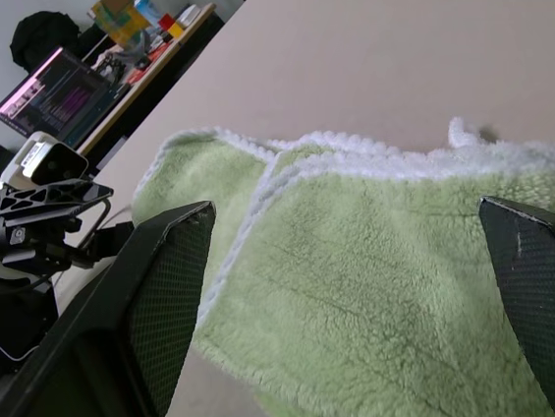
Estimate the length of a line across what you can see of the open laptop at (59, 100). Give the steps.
Real size ~ 24.8 cm
Edge pixels: (32, 132), (89, 67)
Size in the image = sqrt((89 - 32)**2 + (132 - 67)**2) = 86 px
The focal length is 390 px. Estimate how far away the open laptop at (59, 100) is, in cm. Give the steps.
Depth = focal length * real size / size in the image = 390 * 24.8 / 86 = 112.5 cm
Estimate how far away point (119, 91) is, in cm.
113.0
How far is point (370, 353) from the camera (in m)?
0.112
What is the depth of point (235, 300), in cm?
16.4
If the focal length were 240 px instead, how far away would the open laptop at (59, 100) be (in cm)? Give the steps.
Depth = focal length * real size / size in the image = 240 * 24.8 / 86 = 69.2 cm
